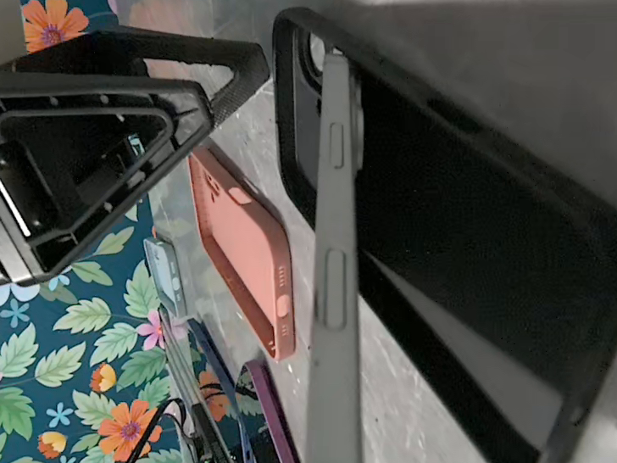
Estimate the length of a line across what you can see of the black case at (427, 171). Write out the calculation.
True span ≈ 13.9 cm
Edges: (306, 10), (596, 395)
Span in pixels = sqrt((596 - 306)^2 + (395 - 10)^2) = 482 px
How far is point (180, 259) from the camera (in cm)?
57.7
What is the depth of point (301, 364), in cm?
29.3
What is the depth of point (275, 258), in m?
0.28
